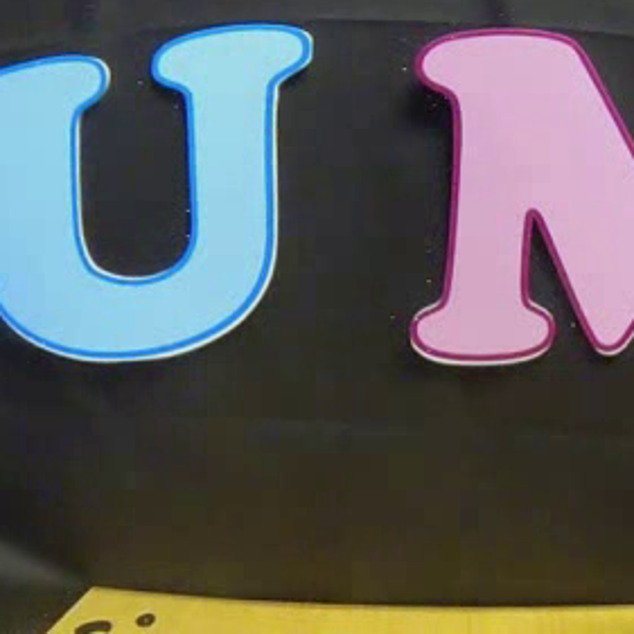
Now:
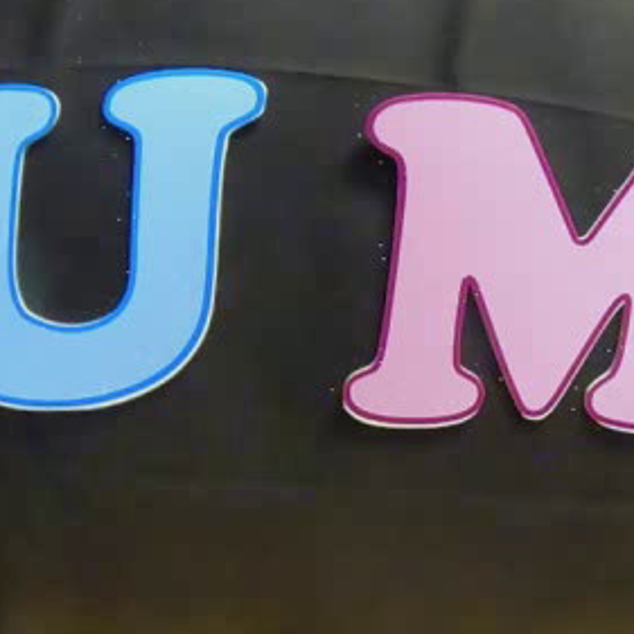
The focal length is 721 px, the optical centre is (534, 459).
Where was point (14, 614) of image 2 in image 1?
[103, 560]
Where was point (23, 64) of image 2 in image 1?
[69, 36]
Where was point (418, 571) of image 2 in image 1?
[498, 514]
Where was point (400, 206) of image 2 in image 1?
[456, 143]
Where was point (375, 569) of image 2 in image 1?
[454, 511]
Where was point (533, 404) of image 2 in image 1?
[607, 339]
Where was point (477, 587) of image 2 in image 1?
[558, 530]
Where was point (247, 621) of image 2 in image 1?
[328, 564]
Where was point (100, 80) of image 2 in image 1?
[146, 44]
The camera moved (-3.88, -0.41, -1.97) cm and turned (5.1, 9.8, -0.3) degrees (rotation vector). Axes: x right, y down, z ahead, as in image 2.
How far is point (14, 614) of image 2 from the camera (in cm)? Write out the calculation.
Same point in image 1: (103, 560)
Lens distortion: too large to triangulate
Depth by eye ≈ 60.1 cm
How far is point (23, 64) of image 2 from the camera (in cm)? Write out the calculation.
Same point in image 1: (69, 36)
Lens distortion: too large to triangulate
Depth by eye ≈ 38.7 cm
